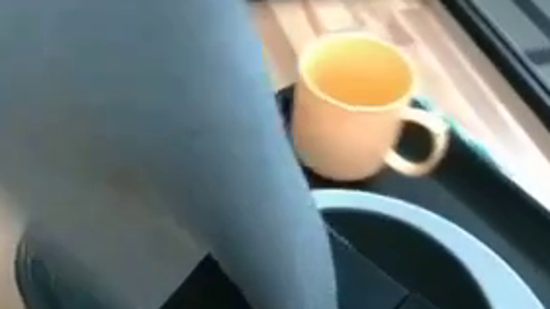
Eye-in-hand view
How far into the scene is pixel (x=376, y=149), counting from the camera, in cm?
Somewhere near 48 cm.
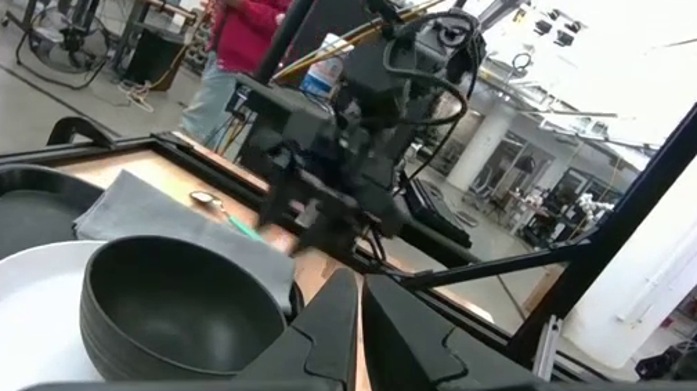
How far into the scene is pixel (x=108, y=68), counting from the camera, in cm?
Somewhere near 363 cm.
